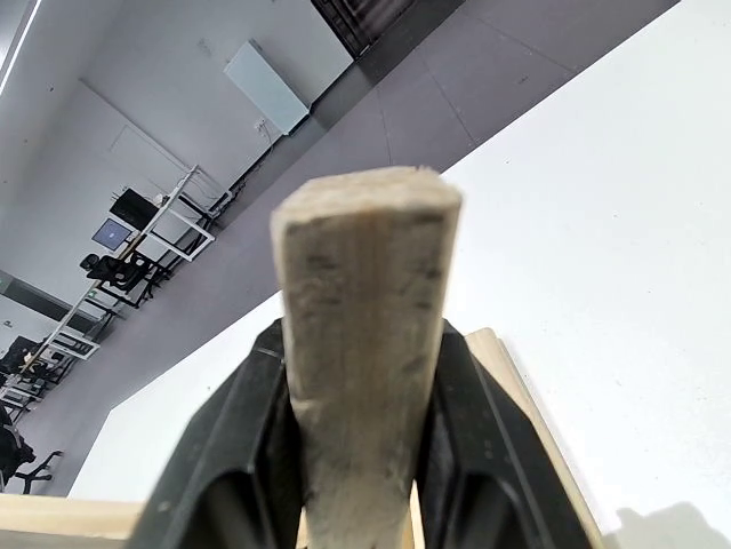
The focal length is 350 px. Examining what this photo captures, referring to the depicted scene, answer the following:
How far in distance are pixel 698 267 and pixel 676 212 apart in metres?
0.045

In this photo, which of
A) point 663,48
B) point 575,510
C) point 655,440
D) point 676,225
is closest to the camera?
point 575,510

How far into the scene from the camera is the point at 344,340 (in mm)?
55

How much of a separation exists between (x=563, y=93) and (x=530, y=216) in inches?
6.69

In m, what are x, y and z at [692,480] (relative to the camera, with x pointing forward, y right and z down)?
(0.147, 0.143, 0.081)

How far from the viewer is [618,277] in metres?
0.219

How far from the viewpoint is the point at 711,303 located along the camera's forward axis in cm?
17.9

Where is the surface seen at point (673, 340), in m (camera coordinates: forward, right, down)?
(0.181, 0.163, 0.024)

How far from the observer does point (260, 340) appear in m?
0.069

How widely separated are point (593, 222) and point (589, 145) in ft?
0.294

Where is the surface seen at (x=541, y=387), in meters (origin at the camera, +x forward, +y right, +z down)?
(0.210, 0.108, 0.056)

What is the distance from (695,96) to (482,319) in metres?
0.228

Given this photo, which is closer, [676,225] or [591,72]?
[676,225]

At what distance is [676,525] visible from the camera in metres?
0.143

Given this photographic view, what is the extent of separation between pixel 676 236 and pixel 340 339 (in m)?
0.251

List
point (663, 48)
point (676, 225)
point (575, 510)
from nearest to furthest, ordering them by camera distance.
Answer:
point (575, 510), point (676, 225), point (663, 48)

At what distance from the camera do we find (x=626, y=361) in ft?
0.622

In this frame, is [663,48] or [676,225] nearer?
[676,225]

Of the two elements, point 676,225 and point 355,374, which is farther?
point 676,225

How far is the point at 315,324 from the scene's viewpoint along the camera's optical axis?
5.4cm

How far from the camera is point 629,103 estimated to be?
0.962ft

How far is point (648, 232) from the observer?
22.2 centimetres

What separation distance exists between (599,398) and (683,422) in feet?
0.116
